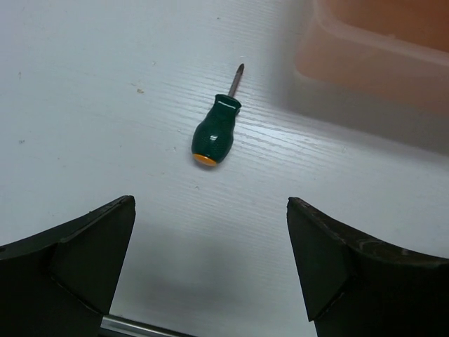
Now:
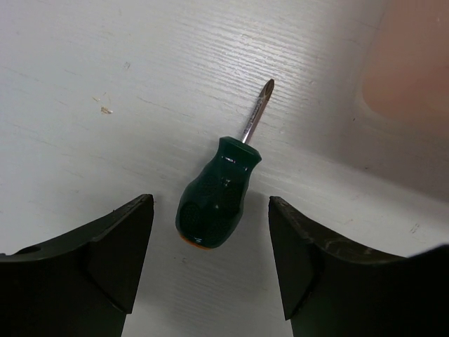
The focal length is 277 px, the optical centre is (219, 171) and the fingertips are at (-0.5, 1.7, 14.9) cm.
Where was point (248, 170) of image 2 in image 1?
[234, 111]
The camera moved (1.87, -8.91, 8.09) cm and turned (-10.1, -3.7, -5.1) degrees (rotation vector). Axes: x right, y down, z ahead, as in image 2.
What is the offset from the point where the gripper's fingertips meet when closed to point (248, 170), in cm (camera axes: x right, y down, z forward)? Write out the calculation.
Same point in image 1: (234, 111)
Lens distortion: small
Without the rotation = (234, 111) rotated by (10.1, 3.7, 5.1) degrees = (261, 59)
Shift in y = 59 − 170 = -111 px
Pixels from centre = 59 − 171 = -112 px
Depth = (focal length × move down − pixels from centre × move ahead) / shift = (277 × (-8.91) − (-112) × 8.09) / (-111) = (-2468.07 − (-906.08)) / (-111) = -1561.99 / (-111) = 14.1 cm
Right of the camera = (x − centre x) × depth / focal length = (248 − 219) × 14.1 / 277 = 1.5 cm
Down from the camera = (y − centre y) × depth / focal length = (170 − 171) × 14.1 / 277 = -0.1 cm
From the fingertips = (right, down, depth) − fingertips = (1.5, -0.1, 14.1) − (-0.5, 1.7, 14.9) = (2.0, -1.8, -0.8) cm
Between the fingers? maybe
